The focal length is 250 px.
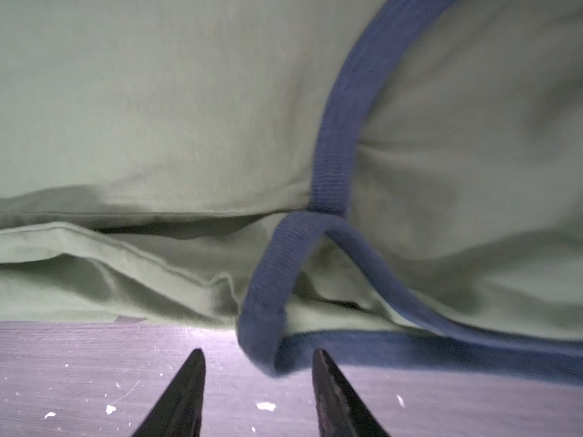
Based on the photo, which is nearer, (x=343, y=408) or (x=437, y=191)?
(x=343, y=408)

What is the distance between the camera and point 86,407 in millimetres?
194

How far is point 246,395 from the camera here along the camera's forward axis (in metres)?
0.162

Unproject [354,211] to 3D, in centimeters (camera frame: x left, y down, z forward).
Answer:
(-3.0, -0.3, 12.3)

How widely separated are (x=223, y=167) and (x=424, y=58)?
10.2 centimetres

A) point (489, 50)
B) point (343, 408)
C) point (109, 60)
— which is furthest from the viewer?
point (109, 60)

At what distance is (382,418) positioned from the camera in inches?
5.94

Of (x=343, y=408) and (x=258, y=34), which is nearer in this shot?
(x=343, y=408)

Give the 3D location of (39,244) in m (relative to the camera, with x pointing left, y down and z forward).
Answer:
(0.142, 0.014, 0.124)

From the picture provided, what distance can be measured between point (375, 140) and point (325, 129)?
23mm

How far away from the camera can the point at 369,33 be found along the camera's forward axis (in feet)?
0.344

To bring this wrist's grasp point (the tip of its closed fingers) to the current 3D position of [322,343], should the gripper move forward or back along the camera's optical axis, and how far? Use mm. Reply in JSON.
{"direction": "forward", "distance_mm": 21}

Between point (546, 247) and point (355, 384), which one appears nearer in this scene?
point (546, 247)

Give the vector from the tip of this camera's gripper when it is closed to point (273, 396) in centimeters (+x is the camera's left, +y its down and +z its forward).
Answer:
(0.3, 5.7, 6.4)

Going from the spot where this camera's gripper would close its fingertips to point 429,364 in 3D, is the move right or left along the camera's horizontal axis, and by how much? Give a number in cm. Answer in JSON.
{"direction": "right", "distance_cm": 7.2}

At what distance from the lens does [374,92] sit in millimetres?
107

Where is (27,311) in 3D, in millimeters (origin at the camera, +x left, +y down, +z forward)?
(180, 59, 149)

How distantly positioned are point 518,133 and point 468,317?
2.93 inches

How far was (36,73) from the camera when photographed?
0.437ft

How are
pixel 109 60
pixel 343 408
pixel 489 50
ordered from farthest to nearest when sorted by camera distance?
pixel 109 60 → pixel 489 50 → pixel 343 408

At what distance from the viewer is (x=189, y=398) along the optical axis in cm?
7.7

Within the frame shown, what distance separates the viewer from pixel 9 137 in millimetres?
146

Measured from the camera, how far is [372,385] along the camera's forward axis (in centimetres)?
14.7

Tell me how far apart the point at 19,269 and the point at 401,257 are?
22.4 centimetres

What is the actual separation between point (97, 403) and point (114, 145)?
0.203 metres

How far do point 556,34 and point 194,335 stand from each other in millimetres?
220

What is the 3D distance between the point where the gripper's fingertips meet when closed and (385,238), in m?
0.074
